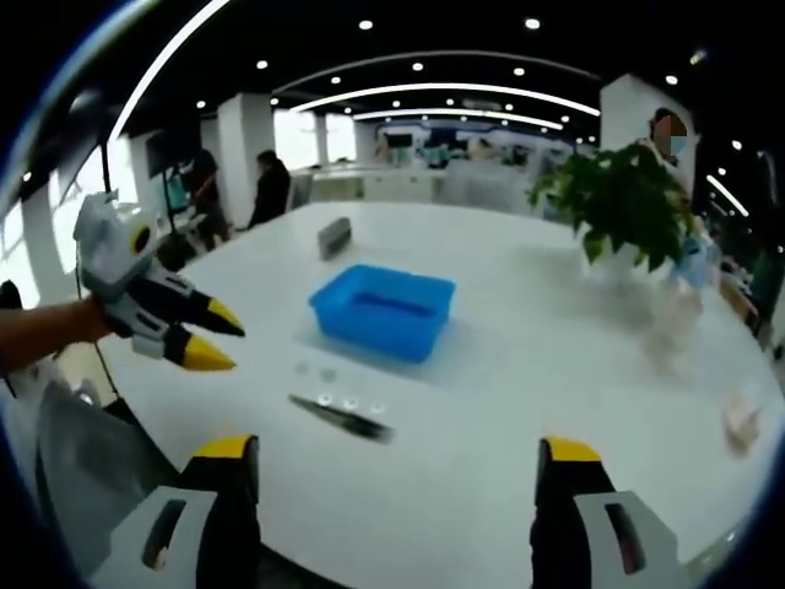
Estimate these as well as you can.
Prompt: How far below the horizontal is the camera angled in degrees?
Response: 32°

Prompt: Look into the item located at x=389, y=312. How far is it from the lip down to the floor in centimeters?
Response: 5.0 centimetres

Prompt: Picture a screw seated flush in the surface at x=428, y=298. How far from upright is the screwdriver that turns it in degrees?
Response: 79°

